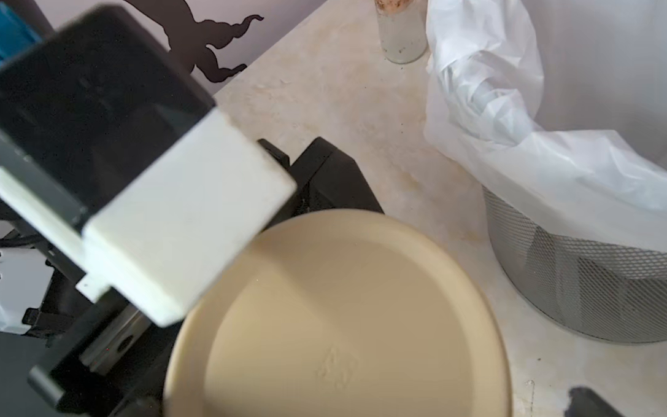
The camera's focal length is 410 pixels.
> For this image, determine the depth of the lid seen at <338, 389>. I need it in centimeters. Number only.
9.4
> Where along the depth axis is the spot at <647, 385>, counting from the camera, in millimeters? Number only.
333
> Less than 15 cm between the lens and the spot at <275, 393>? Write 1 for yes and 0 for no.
1
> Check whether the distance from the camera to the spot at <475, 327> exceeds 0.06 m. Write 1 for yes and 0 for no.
1
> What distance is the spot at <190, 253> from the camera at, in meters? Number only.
0.071
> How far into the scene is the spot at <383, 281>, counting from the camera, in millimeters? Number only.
103
